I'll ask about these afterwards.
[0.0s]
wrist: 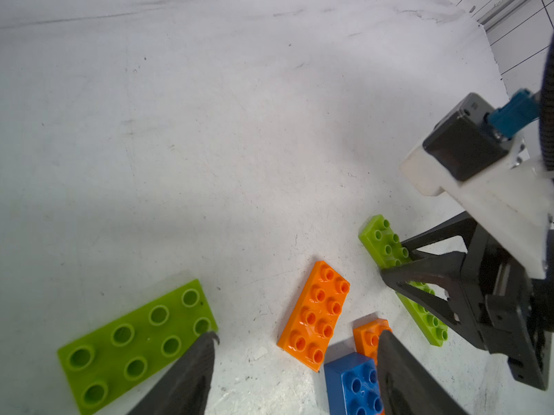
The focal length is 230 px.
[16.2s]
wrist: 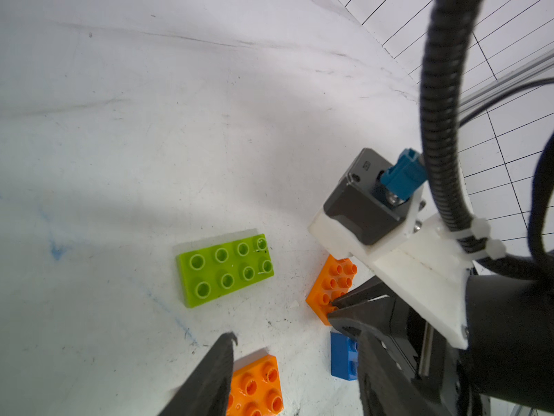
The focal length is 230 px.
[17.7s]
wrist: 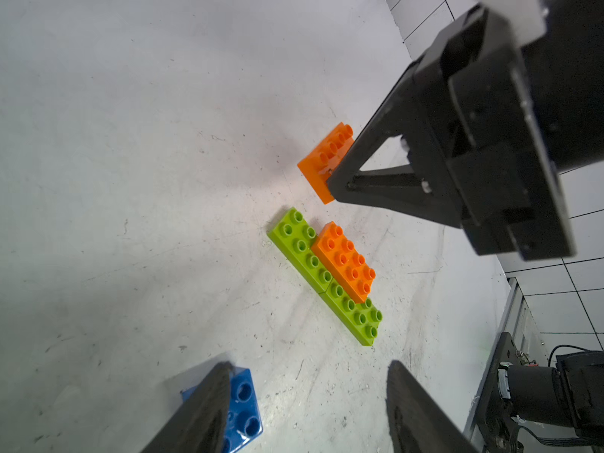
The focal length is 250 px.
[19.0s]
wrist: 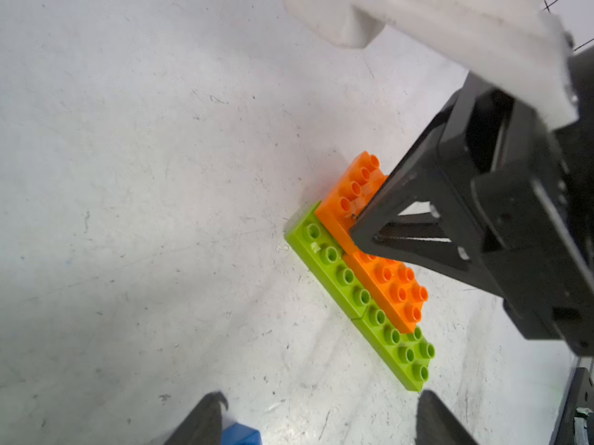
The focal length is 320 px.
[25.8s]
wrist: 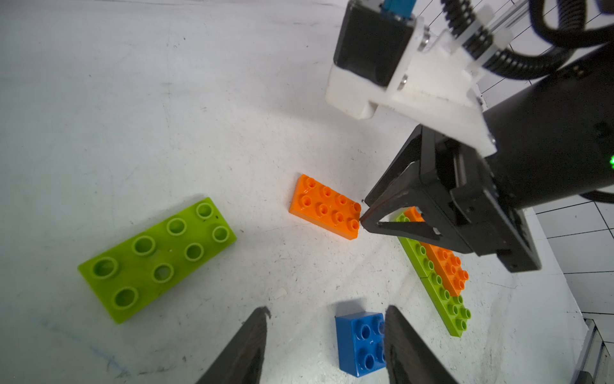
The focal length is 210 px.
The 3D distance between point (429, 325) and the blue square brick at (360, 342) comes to 4.3 inches.
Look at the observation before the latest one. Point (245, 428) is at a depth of 5.0 inches.
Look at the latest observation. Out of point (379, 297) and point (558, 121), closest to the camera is point (558, 121).
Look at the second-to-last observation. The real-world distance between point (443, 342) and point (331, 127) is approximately 6.9 inches.
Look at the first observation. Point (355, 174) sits 8.9 inches from the camera.
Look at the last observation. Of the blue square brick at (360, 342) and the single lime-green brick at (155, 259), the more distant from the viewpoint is the blue square brick.
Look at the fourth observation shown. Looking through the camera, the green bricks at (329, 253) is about 7.0 inches away.
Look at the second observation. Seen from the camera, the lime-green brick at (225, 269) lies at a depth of 6.2 inches.
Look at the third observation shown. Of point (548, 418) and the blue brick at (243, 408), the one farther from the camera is point (548, 418).
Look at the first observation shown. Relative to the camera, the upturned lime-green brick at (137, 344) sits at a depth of 4.5 inches.
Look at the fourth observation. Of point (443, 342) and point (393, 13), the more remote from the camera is point (443, 342).
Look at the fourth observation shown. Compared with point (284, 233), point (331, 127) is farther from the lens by 1.9 inches.
